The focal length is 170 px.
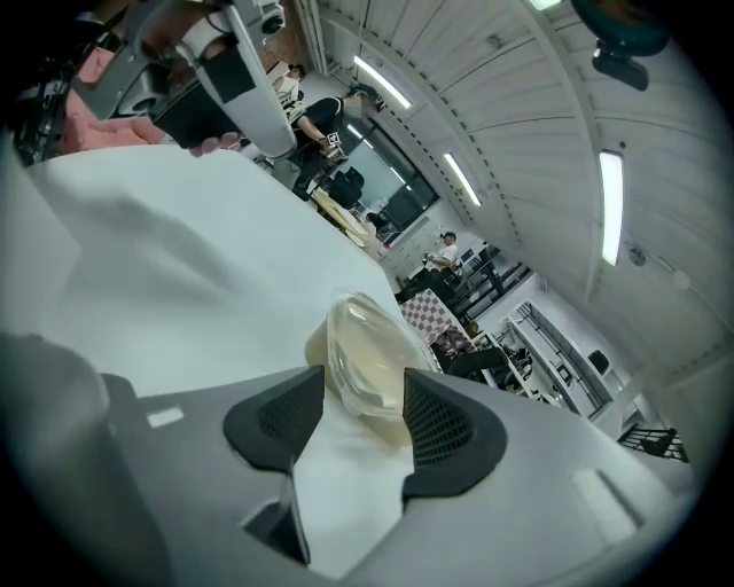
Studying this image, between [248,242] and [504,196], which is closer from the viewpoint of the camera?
[248,242]

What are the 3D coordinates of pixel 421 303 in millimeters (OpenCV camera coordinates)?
(662, 174, 2018)

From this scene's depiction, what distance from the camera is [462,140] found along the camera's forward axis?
6.696ft

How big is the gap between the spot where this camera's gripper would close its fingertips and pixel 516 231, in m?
4.444

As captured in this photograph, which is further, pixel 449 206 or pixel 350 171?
pixel 449 206

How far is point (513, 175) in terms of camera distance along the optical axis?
1.902 m

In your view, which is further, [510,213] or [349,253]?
[510,213]

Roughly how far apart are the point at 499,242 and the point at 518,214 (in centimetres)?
135.5

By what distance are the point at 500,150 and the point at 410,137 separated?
8.606 feet

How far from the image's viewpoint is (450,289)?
7.542ft

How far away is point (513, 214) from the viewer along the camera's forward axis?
2.643m

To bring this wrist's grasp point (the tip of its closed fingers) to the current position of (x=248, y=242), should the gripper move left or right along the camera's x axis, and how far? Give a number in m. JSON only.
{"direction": "left", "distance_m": 0.157}

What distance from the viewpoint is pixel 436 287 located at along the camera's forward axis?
2.365 m

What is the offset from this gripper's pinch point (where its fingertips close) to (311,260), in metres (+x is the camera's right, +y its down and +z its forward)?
(-0.092, -0.104, 0.197)

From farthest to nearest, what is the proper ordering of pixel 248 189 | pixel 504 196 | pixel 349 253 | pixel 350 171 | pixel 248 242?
pixel 504 196 → pixel 350 171 → pixel 349 253 → pixel 248 189 → pixel 248 242

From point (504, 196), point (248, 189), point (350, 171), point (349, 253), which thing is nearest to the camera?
point (248, 189)

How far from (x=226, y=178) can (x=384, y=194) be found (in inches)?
192.18

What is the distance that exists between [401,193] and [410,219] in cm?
77.2

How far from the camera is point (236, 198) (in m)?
0.243

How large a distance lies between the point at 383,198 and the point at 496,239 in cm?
314.0

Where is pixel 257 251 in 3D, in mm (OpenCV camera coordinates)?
(-150, -51, 215)

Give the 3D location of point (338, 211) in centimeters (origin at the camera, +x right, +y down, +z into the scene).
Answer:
(-20.7, -58.9, 125.0)

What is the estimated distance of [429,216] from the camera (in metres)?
4.452

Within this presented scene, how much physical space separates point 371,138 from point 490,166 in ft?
10.163

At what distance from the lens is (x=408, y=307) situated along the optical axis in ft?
7.001

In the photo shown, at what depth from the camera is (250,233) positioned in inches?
8.86
